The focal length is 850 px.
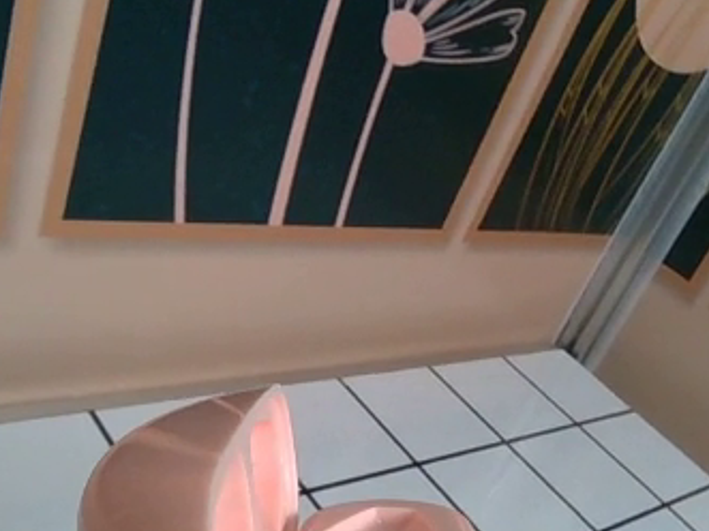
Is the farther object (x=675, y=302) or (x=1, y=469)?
(x=675, y=302)

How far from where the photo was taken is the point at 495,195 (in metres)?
0.695

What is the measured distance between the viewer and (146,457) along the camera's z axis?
73 millimetres

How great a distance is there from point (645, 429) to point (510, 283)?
0.596ft

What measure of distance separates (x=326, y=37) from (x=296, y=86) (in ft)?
0.108

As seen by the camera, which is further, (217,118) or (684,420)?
(684,420)

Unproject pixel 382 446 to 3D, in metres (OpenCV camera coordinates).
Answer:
(0.020, 0.128, 0.587)

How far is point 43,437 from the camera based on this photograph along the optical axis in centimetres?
47.6

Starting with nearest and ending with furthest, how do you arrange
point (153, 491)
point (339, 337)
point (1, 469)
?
point (153, 491) → point (1, 469) → point (339, 337)

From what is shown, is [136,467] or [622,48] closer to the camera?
[136,467]

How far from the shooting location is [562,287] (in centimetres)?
84.5

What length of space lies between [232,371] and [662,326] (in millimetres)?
461

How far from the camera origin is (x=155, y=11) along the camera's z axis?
1.444 feet

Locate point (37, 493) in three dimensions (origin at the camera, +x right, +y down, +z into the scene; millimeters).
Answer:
(-168, 121, 439)

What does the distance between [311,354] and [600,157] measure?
31.2 cm

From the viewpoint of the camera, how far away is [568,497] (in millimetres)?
614

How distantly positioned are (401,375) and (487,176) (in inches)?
6.74

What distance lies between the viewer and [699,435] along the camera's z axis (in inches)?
31.79

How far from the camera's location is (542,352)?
2.884ft

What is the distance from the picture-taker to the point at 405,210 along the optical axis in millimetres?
639

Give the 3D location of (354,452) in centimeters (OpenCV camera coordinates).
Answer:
(0.0, 12.8, 56.8)

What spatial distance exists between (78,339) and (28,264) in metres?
0.066

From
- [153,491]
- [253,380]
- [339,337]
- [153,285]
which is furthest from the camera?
[339,337]
